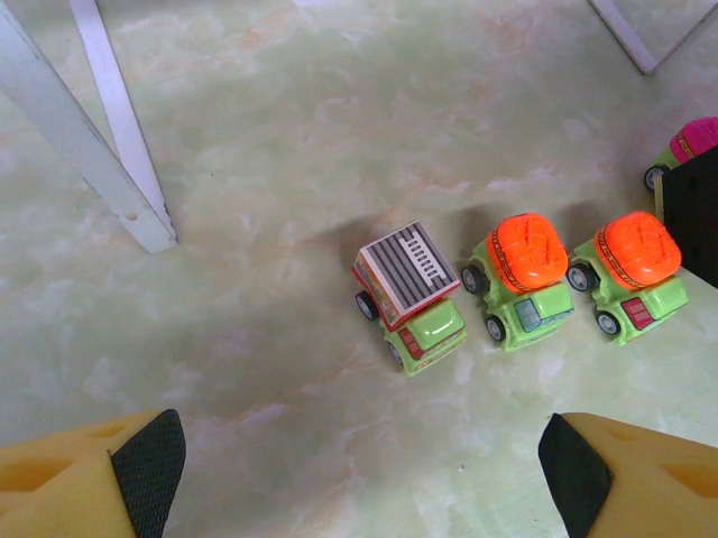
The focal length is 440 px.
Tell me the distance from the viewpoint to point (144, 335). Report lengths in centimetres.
17.4 cm

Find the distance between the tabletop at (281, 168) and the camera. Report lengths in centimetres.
20.6 cm

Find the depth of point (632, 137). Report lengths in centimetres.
23.7 cm

